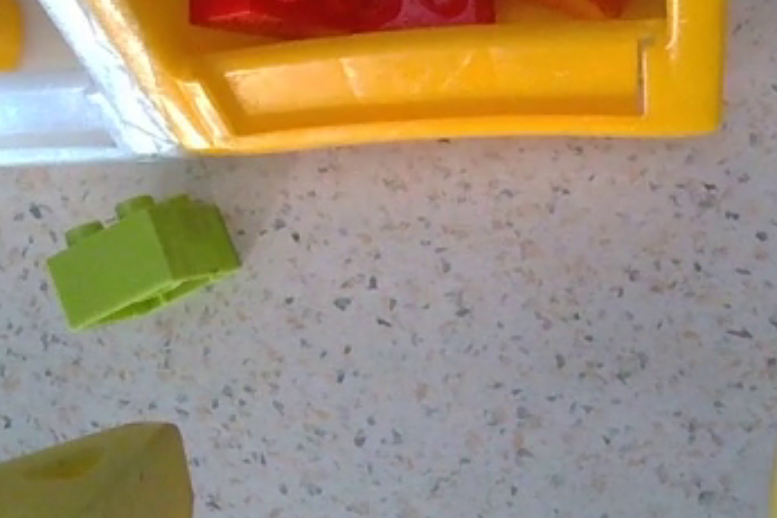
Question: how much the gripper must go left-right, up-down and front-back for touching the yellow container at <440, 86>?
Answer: Left 0.7 centimetres, up 0.2 centimetres and forward 9.9 centimetres

